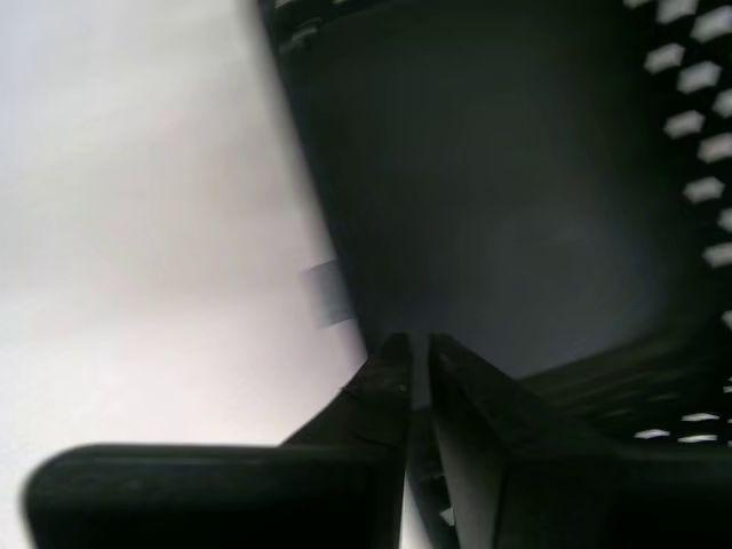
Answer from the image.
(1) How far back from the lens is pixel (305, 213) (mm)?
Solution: 174 mm
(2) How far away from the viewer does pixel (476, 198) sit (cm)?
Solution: 17.2 cm
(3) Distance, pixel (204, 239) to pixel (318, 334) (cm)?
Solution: 5.8 cm
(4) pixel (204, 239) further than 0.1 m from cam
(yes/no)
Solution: Yes
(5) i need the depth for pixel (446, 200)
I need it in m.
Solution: 0.172 m
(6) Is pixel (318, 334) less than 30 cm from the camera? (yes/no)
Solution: Yes
